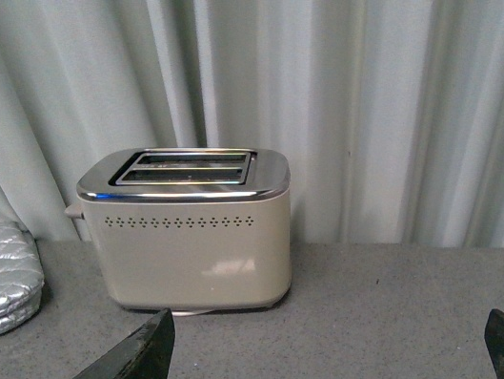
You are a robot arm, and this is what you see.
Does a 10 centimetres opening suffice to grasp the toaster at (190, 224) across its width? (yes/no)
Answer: no
